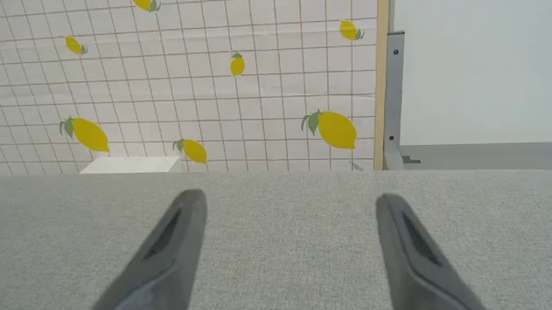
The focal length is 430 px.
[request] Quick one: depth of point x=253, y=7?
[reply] 85.4 cm, roughly.
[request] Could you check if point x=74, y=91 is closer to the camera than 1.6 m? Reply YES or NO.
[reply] YES
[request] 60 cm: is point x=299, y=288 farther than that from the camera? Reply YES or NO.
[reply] NO
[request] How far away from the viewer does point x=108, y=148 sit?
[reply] The camera is 105.7 cm from point x=108, y=148.
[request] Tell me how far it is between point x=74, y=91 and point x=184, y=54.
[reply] Roughly 28.9 cm in a straight line.
